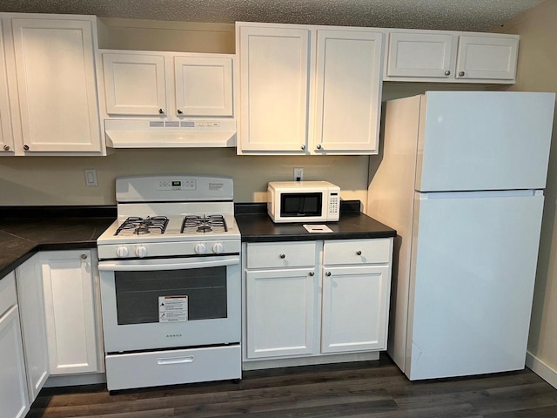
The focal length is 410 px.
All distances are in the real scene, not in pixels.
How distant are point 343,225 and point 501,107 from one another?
3.59 ft

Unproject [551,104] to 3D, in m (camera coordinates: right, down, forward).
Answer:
(1.49, -0.57, 2.23)

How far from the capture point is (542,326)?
2500 mm

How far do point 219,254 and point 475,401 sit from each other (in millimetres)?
1664

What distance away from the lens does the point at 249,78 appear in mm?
2396

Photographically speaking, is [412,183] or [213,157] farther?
[213,157]

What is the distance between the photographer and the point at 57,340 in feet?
7.32

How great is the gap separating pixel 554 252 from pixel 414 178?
0.98m

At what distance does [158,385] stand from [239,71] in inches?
73.3

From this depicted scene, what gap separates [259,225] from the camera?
252cm

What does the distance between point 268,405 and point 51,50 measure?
2279 mm

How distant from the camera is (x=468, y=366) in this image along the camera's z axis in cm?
247

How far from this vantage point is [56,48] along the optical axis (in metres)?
2.22

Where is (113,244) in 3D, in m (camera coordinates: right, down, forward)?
(-0.86, 0.18, 2.13)

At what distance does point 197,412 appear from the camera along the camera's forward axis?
218 centimetres

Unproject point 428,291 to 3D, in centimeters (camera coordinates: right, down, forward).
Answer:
(86, 47, 234)

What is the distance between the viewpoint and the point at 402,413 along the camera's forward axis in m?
2.19

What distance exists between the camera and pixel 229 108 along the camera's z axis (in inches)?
95.3

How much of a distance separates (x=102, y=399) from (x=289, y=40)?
2.30m
